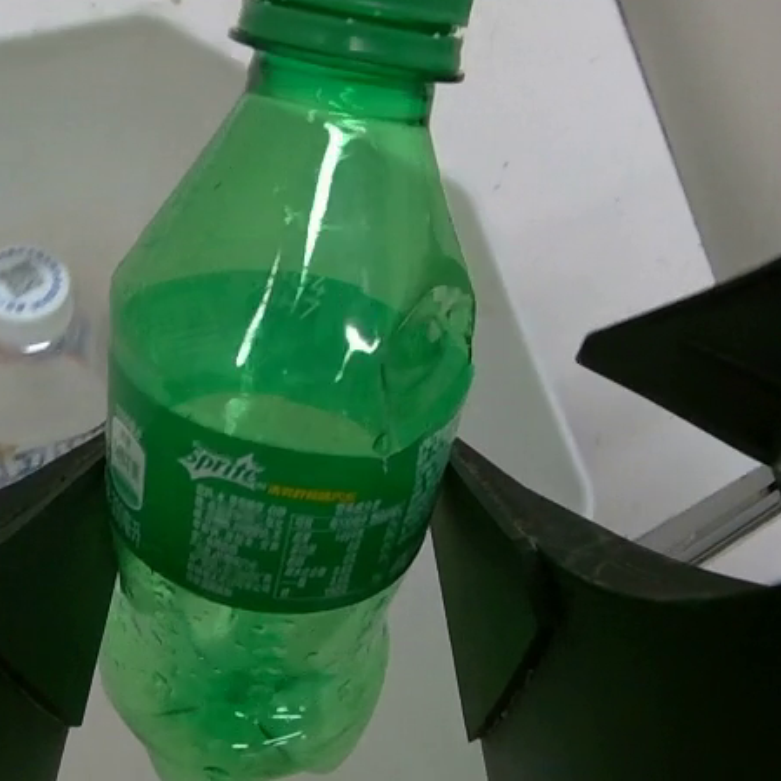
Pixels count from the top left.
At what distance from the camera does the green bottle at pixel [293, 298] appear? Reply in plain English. The green bottle has a depth from the camera of 9.3 centimetres.
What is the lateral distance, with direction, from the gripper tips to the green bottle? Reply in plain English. Relative to the jaws, the side-to-side position of the green bottle is 0.4 centimetres to the right.
